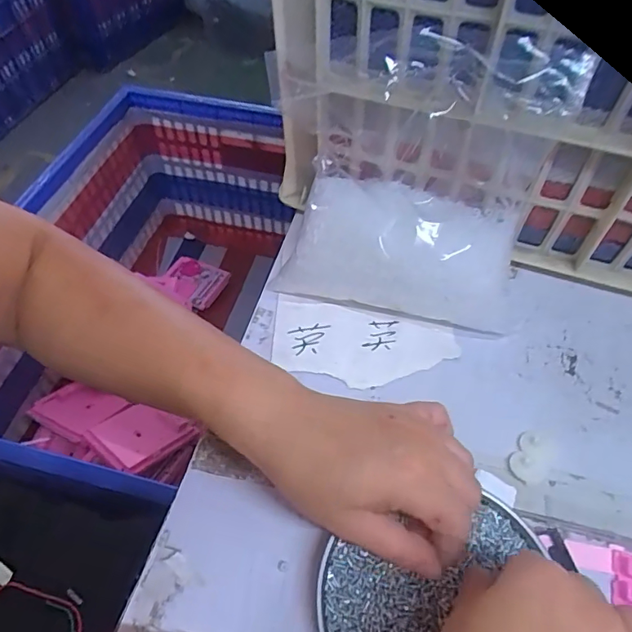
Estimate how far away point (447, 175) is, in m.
0.316
